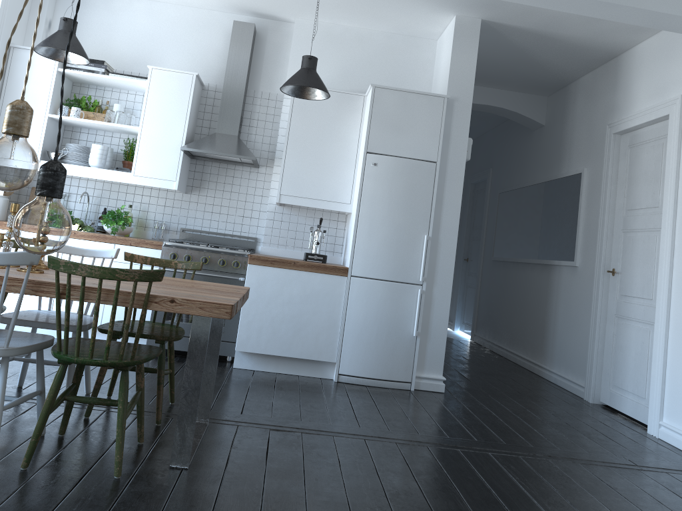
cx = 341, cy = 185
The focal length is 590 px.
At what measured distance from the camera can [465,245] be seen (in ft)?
30.5

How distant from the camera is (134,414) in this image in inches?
122

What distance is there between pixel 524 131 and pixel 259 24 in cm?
371

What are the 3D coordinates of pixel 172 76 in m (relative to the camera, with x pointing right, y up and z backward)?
(-1.46, 0.95, -5.11)

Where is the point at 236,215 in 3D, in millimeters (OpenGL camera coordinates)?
(-962, -280, -5412)

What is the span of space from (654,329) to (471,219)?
495 centimetres

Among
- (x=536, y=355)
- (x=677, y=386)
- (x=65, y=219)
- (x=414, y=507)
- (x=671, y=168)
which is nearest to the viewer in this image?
(x=65, y=219)

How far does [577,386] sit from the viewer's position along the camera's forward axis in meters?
5.28

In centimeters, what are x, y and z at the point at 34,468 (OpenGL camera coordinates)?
(-120, -111, -229)

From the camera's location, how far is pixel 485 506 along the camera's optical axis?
2508mm

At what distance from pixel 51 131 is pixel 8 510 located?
149 inches

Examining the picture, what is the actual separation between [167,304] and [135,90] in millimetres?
3516

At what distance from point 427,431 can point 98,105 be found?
398 centimetres

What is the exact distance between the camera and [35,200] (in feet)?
2.66

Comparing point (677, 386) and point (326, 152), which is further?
point (326, 152)

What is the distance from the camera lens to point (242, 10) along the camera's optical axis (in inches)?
216

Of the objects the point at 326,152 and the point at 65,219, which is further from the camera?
the point at 326,152

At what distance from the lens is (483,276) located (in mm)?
8243

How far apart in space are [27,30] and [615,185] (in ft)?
17.8

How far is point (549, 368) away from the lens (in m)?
5.85

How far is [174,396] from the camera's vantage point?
3530 millimetres

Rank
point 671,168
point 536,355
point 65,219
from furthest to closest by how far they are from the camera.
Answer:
point 536,355
point 671,168
point 65,219
